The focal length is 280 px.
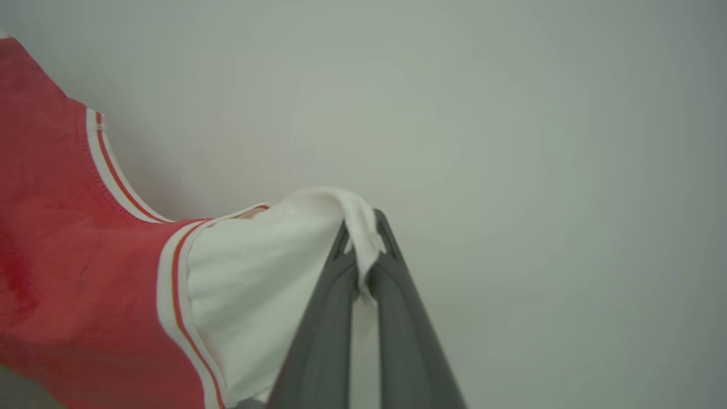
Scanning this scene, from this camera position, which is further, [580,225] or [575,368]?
[575,368]

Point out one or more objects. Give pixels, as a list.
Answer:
- garment [74, 250]

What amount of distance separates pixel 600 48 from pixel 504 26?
7.4 cm

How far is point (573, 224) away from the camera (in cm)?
25.6

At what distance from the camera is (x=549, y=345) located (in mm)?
294

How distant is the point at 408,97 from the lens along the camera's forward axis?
0.24 meters

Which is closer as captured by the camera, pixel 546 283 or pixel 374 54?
pixel 374 54

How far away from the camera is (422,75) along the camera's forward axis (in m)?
0.24

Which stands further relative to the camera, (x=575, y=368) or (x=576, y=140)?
(x=575, y=368)

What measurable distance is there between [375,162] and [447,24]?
12.7 cm

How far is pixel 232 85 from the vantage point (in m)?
0.26

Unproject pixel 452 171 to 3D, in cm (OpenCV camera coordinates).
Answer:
(8.4, -2.7, 25.7)

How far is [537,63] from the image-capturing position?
0.22 m

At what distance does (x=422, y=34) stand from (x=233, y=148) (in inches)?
8.03

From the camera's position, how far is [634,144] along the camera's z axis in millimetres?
220

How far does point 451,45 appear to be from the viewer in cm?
22.6

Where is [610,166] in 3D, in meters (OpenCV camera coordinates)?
(0.215, -0.030, 0.231)

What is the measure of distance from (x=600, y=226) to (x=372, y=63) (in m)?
0.26
